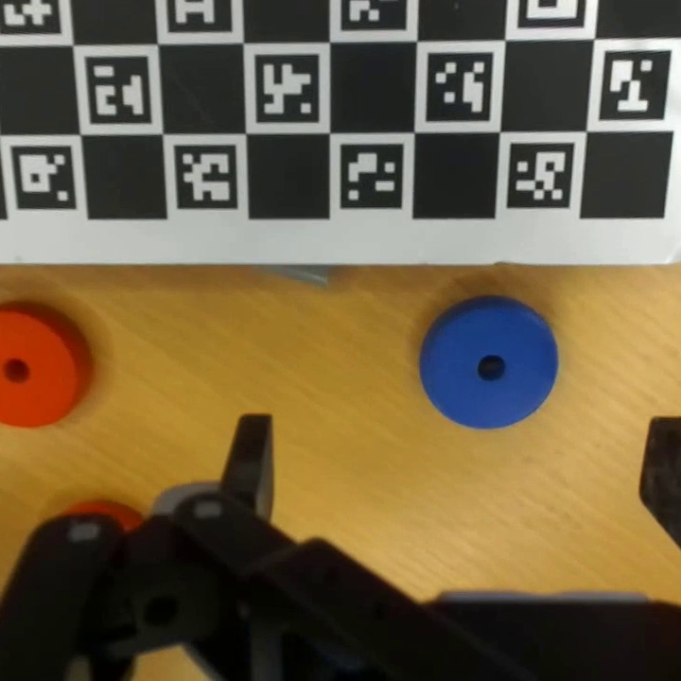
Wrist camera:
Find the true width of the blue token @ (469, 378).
around 3.8 cm

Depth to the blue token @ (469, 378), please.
around 19.3 cm

